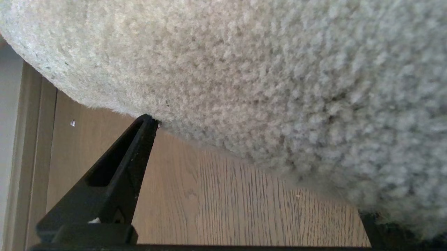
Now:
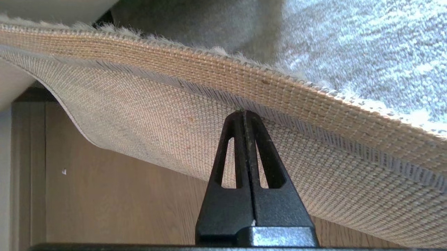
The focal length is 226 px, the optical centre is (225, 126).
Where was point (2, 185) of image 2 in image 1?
[7, 128]
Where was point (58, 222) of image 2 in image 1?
[61, 176]
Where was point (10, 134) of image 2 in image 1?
[21, 74]
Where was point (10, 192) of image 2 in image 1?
[15, 137]
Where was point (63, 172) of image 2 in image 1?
[72, 123]
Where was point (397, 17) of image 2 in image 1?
out of view
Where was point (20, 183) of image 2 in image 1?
[26, 129]
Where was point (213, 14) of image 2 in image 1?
out of view
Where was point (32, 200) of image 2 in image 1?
[37, 149]
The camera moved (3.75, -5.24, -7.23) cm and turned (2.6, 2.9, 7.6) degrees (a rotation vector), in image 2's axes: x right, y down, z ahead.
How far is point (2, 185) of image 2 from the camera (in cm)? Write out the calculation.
Same point in image 1: (7, 128)
Lens distortion: small
Corrected for the turn = (7, 128) rotated by (-2.6, -2.9, -7.6) degrees = (-14, 170)
Disparity in x = -14 − 2 = -16 px
Pixels from centre = -14 − 225 = -239 px
Depth = (focal length × move right − pixels from centre × move ahead) / disparity = (226 × 3.75 − (-239) × (-7.23)) / (-16) = (847.5 − 1727.97) / (-16) = -880.47 / (-16) = 55.0 cm
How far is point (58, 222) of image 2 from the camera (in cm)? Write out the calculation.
Same point in image 1: (61, 176)
Lens distortion: small
Corrected for the turn = (61, 176) rotated by (-2.6, -2.9, -7.6) degrees = (50, 212)
Disparity in y = 212 − 222 = -10 px
Pixels from centre = 212 − 126 = 86 px
Depth = (focal length × move down − pixels from centre × move ahead) / disparity = (226 × (-5.24) − 86 × (-7.23)) / (-10) = (-1184.24 − (-621.78)) / (-10) = -562.46 / (-10) = 56.2 cm
